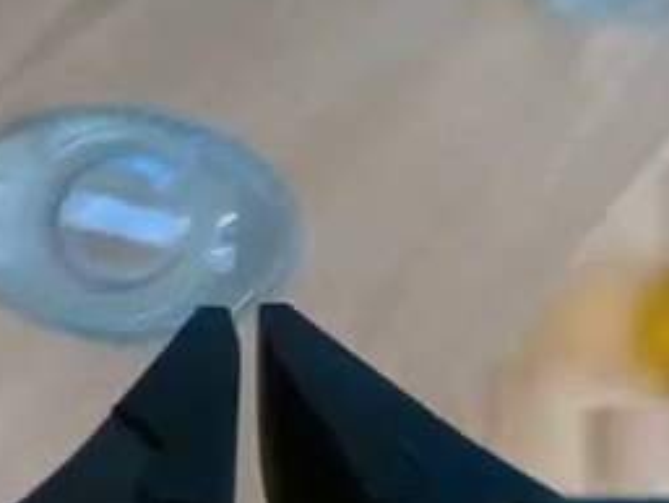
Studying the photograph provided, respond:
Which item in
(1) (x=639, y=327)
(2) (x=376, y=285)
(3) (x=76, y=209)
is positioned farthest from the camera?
(1) (x=639, y=327)

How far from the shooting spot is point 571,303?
0.413 metres

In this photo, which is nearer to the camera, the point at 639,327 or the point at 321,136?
the point at 321,136

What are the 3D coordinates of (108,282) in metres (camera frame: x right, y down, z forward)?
(-0.060, 0.009, 0.219)

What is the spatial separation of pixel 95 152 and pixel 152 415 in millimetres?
158

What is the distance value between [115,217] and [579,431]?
0.270 metres

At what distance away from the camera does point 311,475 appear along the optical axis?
0.077 metres

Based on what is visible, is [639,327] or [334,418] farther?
[639,327]

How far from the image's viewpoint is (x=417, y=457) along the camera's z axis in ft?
0.230

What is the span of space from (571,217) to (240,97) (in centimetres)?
9.8

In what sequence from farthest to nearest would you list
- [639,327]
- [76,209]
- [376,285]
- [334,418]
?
[639,327]
[376,285]
[76,209]
[334,418]

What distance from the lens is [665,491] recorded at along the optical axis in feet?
1.393

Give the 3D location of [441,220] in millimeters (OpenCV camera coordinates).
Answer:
(28, -9, 242)

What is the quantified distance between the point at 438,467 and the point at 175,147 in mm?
169

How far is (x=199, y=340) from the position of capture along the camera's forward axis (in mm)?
93

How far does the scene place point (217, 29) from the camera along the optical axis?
226mm

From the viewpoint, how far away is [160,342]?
0.223 meters

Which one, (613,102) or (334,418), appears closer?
(334,418)

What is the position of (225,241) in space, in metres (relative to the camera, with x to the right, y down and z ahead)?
(-0.030, -0.003, 0.227)

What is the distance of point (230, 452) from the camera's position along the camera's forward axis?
0.225 ft

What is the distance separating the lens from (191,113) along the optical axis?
0.224m

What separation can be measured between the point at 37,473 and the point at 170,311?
5.5cm

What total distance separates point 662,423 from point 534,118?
0.748 ft
